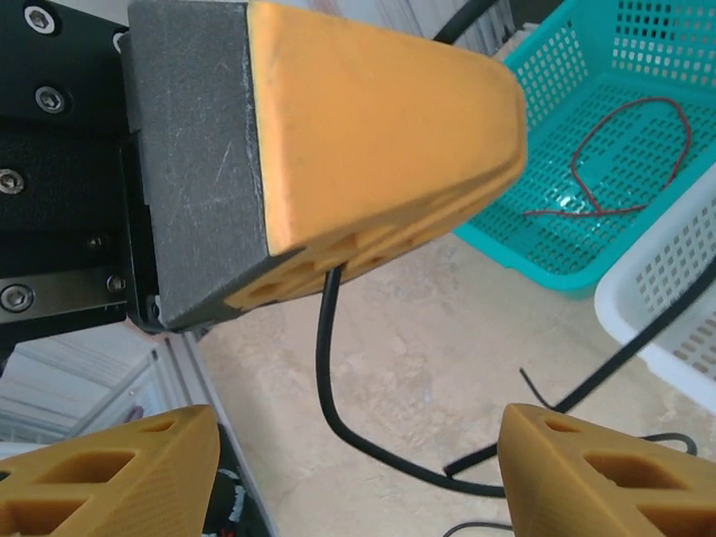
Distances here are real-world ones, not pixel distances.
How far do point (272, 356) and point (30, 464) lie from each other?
0.542 m

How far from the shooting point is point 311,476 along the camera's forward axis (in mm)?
478

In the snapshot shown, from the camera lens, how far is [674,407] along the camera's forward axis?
0.356 meters

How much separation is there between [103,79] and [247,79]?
5.1cm

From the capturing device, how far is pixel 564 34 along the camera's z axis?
1.737 ft

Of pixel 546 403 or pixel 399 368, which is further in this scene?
pixel 399 368

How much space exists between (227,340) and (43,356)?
26.6 cm

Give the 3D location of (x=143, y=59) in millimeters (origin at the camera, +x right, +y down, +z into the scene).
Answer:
(-38, -37, 78)

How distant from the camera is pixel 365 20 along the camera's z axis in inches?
25.14

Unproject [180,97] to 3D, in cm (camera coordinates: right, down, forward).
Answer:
(-2.8, -2.7, 7.1)

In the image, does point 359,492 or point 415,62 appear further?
point 359,492

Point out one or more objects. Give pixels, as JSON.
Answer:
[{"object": "single red cable", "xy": [574, 166]}]

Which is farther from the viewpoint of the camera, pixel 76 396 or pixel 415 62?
pixel 76 396

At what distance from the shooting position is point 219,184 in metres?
0.066

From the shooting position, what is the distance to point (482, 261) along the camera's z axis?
0.516 metres

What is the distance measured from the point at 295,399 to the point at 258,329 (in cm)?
13.8

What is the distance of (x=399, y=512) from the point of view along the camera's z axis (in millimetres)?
415

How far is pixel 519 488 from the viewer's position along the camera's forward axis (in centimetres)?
8.4
